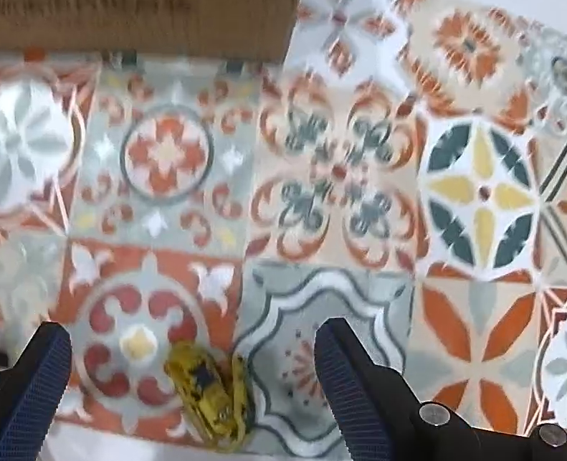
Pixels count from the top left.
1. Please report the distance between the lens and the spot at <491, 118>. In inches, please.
10.0
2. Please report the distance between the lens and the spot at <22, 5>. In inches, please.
6.6
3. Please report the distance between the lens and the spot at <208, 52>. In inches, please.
8.7
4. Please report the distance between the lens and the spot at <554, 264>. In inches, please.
9.6
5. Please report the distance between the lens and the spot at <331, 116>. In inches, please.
9.4
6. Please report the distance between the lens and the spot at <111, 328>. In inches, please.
8.2
